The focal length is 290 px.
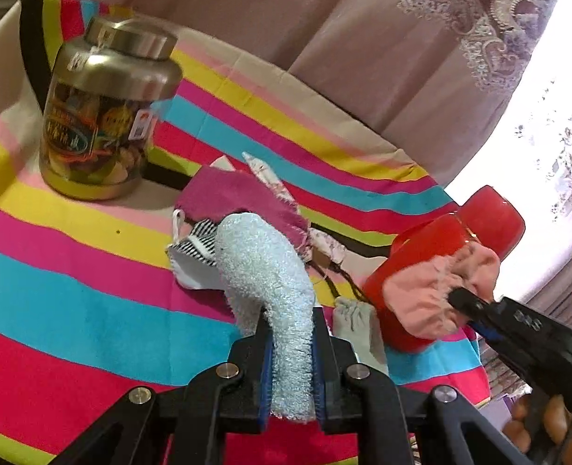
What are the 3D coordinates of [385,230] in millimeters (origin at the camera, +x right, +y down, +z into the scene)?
(213, -4, 597)

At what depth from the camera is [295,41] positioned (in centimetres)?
51.4

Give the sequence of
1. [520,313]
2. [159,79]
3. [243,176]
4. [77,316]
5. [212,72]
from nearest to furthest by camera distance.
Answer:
[520,313]
[77,316]
[159,79]
[243,176]
[212,72]

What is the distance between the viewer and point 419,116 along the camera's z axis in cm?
64.5

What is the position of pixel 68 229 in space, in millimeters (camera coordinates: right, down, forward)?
(-200, -4, 211)

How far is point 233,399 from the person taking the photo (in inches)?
2.62

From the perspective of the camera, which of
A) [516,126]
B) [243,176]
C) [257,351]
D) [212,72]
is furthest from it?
[516,126]

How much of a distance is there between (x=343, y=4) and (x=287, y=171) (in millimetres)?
391

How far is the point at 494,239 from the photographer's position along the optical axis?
269 mm

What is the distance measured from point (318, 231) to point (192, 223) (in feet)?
0.515

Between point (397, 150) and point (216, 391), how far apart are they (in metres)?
0.759

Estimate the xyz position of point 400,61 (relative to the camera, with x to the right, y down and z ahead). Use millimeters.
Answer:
(261, -396, 544)

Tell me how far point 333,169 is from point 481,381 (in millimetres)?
552

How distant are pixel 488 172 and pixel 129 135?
40.45 inches

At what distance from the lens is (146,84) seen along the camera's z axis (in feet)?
0.683

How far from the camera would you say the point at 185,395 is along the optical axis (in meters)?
0.064

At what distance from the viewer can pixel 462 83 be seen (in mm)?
549

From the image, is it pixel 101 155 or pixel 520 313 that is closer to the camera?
pixel 520 313

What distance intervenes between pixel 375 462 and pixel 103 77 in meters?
0.285

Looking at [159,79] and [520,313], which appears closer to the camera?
[520,313]

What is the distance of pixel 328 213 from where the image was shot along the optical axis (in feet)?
1.788

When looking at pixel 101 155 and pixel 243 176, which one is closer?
pixel 101 155

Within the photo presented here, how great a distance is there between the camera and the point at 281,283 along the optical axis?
11.5 cm
